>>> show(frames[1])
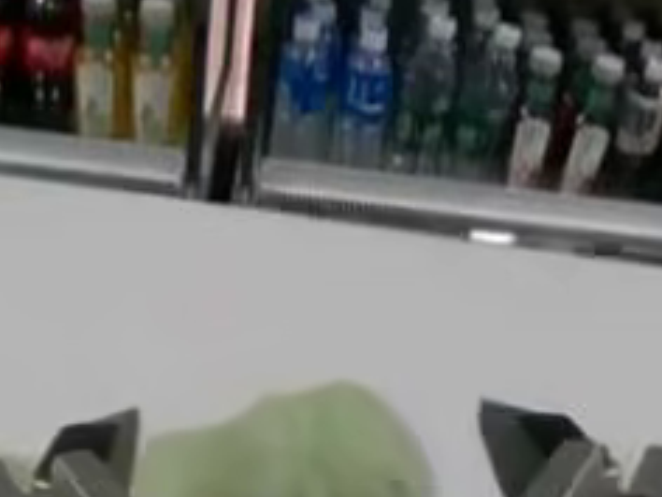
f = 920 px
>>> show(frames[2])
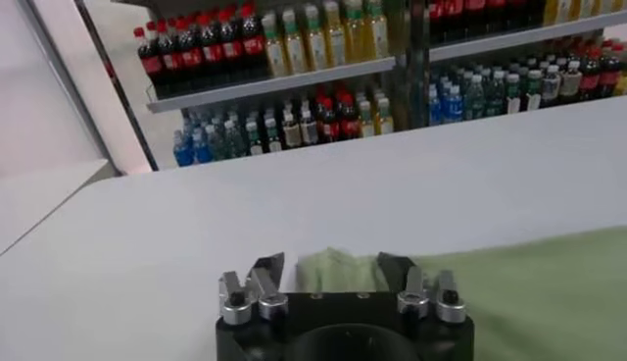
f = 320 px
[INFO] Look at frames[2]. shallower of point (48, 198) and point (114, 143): Point (48, 198).
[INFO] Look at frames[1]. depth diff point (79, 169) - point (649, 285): 39.7 cm.
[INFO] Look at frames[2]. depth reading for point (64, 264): 27.0 cm.
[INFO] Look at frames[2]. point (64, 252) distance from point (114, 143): 167.6 cm.
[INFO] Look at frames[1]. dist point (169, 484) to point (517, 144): 74.9 cm.
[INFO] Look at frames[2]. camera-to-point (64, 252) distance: 28.5 cm.
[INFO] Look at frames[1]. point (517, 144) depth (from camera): 103.3 cm.
